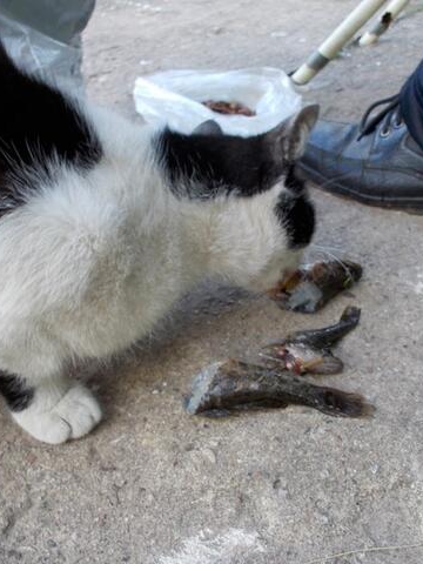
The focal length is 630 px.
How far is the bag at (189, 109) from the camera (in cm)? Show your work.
Endpoints: (134, 105), (303, 99)
Physical size ≈ 18.8 cm
Size in the image = √((303 - 134)² + (105 - 99)²) = 169 px
Distance from the camera = focal length · physical size / size in the image = 630 · 18.8 / 169 = 70.1 cm
